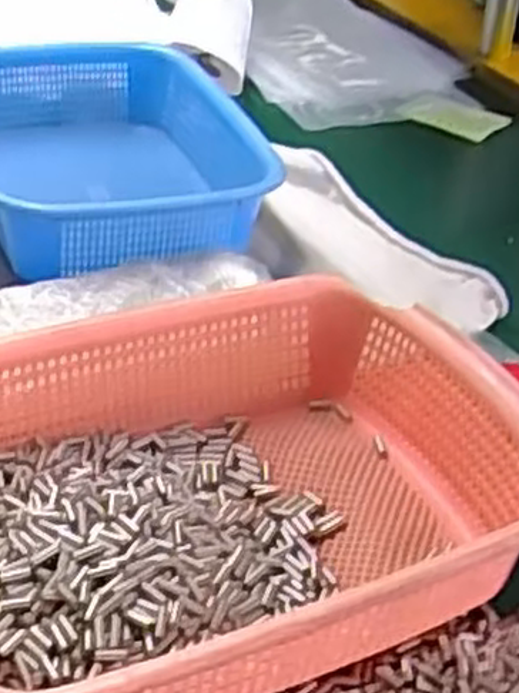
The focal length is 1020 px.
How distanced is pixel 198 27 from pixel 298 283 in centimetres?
53.2

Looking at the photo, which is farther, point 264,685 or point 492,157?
point 492,157

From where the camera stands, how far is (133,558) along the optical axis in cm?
43.8

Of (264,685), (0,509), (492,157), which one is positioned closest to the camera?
(264,685)

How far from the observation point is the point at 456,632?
1.508 ft

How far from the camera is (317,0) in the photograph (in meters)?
1.235

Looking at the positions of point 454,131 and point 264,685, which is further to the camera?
point 454,131

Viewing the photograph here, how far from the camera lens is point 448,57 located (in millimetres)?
1094

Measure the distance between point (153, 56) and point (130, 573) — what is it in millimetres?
544

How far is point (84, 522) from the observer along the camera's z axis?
45.7cm

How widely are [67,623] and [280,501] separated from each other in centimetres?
14.3

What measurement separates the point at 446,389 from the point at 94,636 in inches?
8.85

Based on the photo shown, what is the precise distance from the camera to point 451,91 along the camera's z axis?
104.7 centimetres

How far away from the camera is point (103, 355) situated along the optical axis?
1.728 ft

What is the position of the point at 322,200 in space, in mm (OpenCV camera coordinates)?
(50, -115, 810)

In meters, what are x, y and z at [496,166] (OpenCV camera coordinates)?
(0.217, -0.165, 0.947)

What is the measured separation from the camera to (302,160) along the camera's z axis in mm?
830

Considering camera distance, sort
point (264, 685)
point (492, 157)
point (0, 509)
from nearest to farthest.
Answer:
point (264, 685) → point (0, 509) → point (492, 157)

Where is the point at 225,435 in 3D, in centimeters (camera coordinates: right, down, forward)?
(-1.9, 4.9, 55.9)

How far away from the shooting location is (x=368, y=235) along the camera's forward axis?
2.558 ft

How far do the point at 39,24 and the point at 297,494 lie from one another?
0.799 meters

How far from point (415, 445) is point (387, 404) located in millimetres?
31
